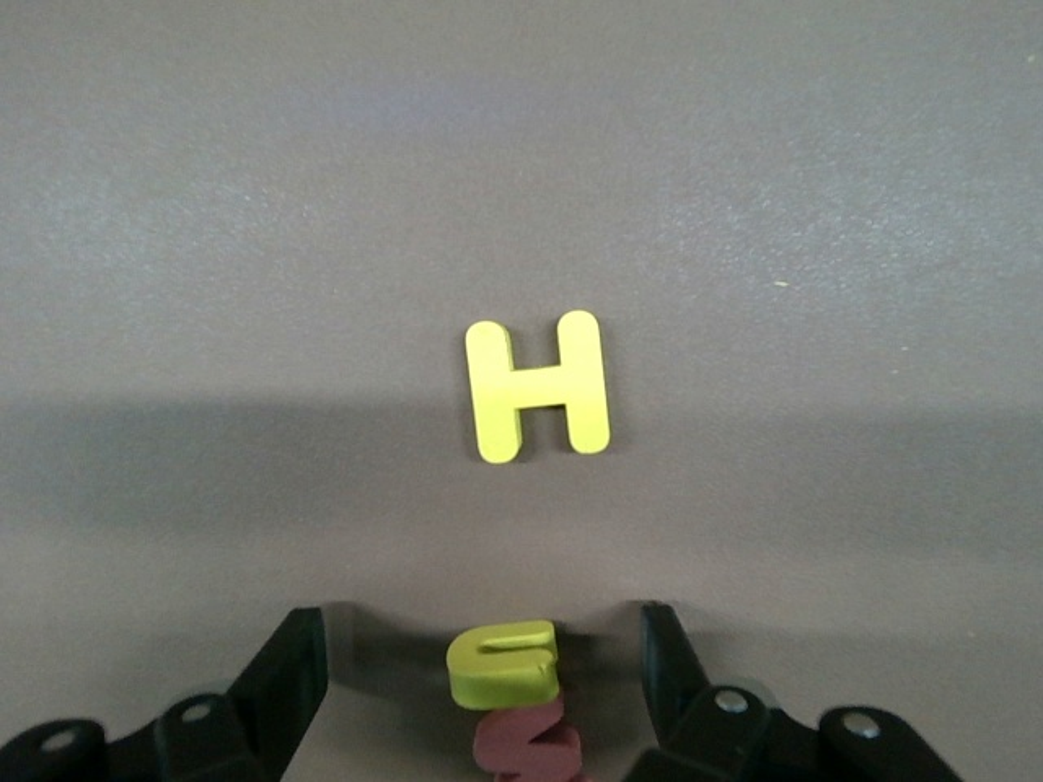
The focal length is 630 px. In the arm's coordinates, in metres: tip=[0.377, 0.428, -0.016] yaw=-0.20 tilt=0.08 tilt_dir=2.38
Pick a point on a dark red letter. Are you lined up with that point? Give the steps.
Dark red letter: pixel (532, 743)
Spot straight below the gripper: (483, 623)
Offset right in the picture: about 0.013 m
Offset up in the picture: about -0.020 m
Picture right, in the arm's axes = (cos(yaw), sin(yaw)) = (cos(-0.20), sin(-0.20)) = (0.980, -0.199)
Picture up, in the arm's axes = (-sin(yaw), cos(yaw)) = (0.199, 0.980)
Move = offset right * picture right + offset up * picture up = 0.013 * (0.980, -0.199) + (-0.020) * (0.199, 0.980) = (0.009, -0.022) m
Goal = tip + move = (0.377, 0.428) + (0.009, -0.022) = (0.386, 0.406) m
Length of the move = sqrt(0.009^2 + (-0.022)^2) = 0.024 m
Lined up (within 0.02 m)? 0.024 >= 0.02, so no
